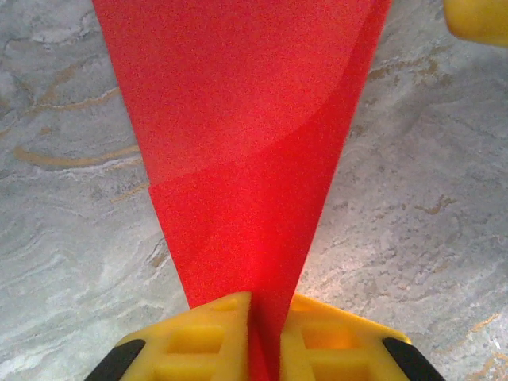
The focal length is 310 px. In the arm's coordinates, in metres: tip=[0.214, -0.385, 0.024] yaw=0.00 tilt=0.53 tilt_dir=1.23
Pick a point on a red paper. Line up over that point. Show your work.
Red paper: at (240, 90)
Where the gripper would land: (262, 308)
Error right in the picture ≈ -0.007 m
Error up in the picture ≈ 0.066 m
Picture right, in the arm's axes = (cos(yaw), sin(yaw)) = (cos(0.00), sin(0.00)) = (1.000, 0.000)
Picture up, in the arm's axes = (-sin(yaw), cos(yaw)) = (0.000, 1.000)
Move = error right * picture right + error up * picture up = -0.007 * (1.000, 0.000) + 0.066 * (0.000, 1.000) = (-0.007, 0.066) m
New position = tip + move = (0.214, -0.385) + (-0.007, 0.066) = (0.207, -0.319) m
Length of the move = sqrt((-0.007)^2 + 0.066^2) = 0.066 m
Lined up to begin with (within 0.02 m)? 0.066 >= 0.02, so no
